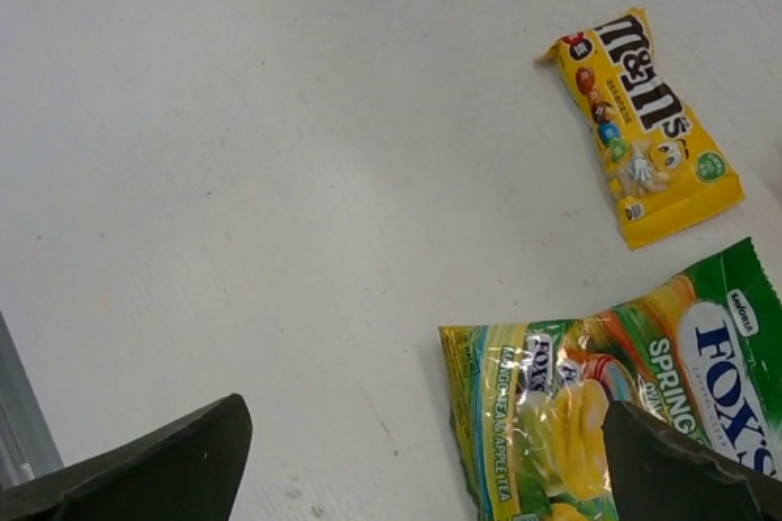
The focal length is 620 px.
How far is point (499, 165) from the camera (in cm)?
34.1
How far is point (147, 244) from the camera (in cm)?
34.5
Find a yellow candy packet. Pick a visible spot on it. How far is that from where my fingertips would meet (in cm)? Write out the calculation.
Where the fingertips would meet: pixel (424, 415), depth ≈ 14.9 cm
Yellow candy packet: pixel (671, 180), depth ≈ 31.3 cm
Forward = object depth - fingertip depth = 31.3 - 14.9 = 16.4 cm
Right of the fingertips ≈ 12.0 cm
Down from the fingertips ≈ -10.2 cm
Total distance = √(forward² + right² + down²) = √(16.4² + 12.0² + (-10.2)²) = 22.7 cm
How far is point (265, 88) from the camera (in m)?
0.364
